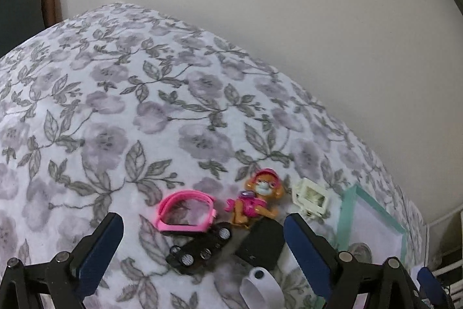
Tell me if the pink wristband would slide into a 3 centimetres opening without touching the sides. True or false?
False
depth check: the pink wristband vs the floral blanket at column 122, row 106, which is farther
floral blanket
